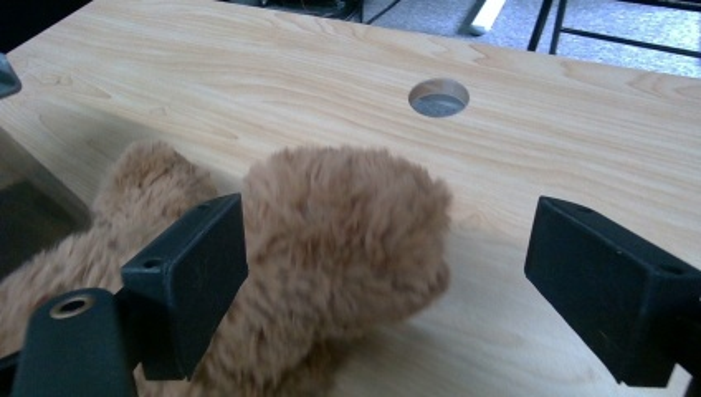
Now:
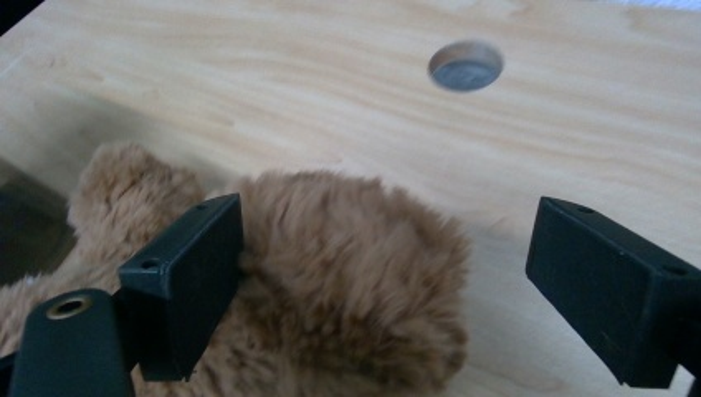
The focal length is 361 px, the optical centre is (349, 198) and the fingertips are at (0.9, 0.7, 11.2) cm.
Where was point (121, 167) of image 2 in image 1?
[155, 158]
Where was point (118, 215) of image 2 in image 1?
[152, 196]
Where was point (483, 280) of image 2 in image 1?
[458, 263]
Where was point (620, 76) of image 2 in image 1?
[559, 109]
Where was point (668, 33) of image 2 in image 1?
[592, 80]
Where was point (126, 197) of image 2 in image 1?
[159, 182]
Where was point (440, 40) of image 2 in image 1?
[417, 77]
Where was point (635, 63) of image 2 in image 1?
[569, 100]
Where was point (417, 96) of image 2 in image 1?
[399, 120]
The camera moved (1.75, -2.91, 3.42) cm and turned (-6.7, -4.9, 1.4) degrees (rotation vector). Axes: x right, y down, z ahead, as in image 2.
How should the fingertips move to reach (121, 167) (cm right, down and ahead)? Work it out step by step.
In image 1: (155, 158)
Lens distortion: small
With the camera's turn undone = (155, 158) rotated by (6.7, 4.9, -1.4) degrees = (189, 121)
Parallax in x = 189 - 121 = 68 px
Pixels from centre = 189 - 349 = -160 px
Depth = (focal length * move right - pixels from centre * move ahead) / parallax = (361 * 1.75 - (-160) * 3.42) / 68 = (631.75 - (-547.2)) / 68 = 1178.95 / 68 = 17.3 cm
Right of the camera = (x - centre x) * depth / focal length = (121 - 349) * 17.3 / 361 = -10.9 cm
Down from the camera = (y - centre y) * depth / focal length = (167 - 198) * 17.3 / 361 = -1.5 cm
Offset = (right, down, depth) - fingertips = (-10.9, -1.5, 17.3) - (0.9, 0.7, 11.2) = (-11.8, -2.2, 6.1) cm
Between the fingers? no
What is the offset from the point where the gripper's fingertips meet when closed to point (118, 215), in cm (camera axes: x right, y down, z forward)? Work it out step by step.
In image 1: (152, 196)
Lens distortion: small
With the camera's turn undone = (152, 196) rotated by (6.7, 4.9, -1.4) degrees = (189, 159)
Parallax in x = 189 - 118 = 71 px
Pixels from centre = 189 - 349 = -160 px
Depth = (focal length * move right - pixels from centre * move ahead) / parallax = (361 * 1.75 - (-160) * 3.42) / 71 = (631.75 - (-547.2)) / 71 = 1178.95 / 71 = 16.6 cm
Right of the camera ~ -10.8 cm
Down from the camera ~ 0.8 cm
Offset = (right, down, depth) - fingertips = (-10.8, 0.8, 16.6) - (0.9, 0.7, 11.2) = (-11.7, 0.1, 5.4) cm
Between the fingers? no
